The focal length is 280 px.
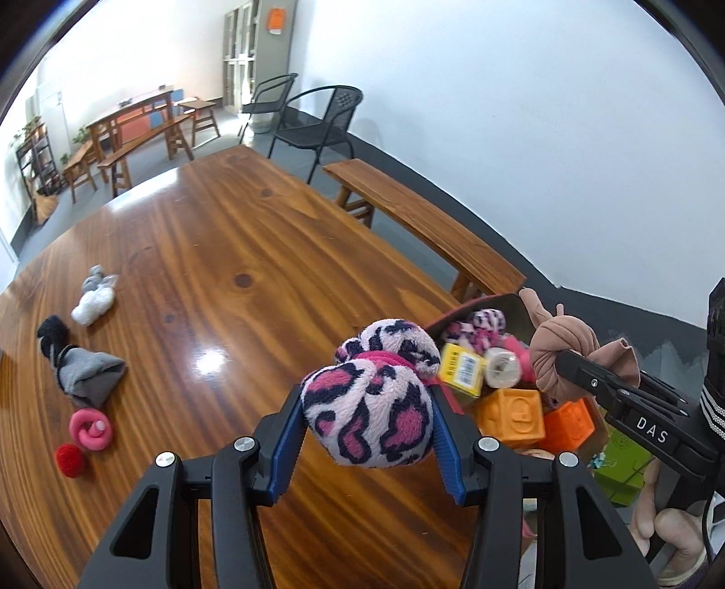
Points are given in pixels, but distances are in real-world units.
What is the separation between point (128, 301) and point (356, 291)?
1.083 ft

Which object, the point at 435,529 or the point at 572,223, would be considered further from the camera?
the point at 572,223

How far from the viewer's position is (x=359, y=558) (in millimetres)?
183

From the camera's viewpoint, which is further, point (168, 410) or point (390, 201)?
point (390, 201)

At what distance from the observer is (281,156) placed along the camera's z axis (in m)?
2.06

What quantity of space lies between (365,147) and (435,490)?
7.374 feet

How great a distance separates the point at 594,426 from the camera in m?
0.24

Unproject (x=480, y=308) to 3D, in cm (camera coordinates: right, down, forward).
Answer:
(13.3, -1.1, 31.0)

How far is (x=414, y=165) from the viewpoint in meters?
1.65

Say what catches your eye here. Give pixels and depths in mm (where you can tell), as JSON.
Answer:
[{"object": "pink leopard-print plush", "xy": [369, 410], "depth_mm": 88}, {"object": "container", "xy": [471, 307], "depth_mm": 301}, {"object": "white sock", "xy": [92, 304]}, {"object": "red ball", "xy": [70, 460]}, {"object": "black sock", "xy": [51, 333]}, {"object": "grey sock", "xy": [88, 374]}]

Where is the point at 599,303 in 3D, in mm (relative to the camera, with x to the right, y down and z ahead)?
(1191, -77, 1061)

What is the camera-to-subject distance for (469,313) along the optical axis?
0.30 meters

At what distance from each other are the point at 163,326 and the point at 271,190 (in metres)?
0.32

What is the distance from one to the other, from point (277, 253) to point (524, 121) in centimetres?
138.7

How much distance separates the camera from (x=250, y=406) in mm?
251

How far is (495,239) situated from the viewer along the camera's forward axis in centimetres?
145.1

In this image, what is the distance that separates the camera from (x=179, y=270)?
33.1cm

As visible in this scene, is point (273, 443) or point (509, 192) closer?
point (273, 443)
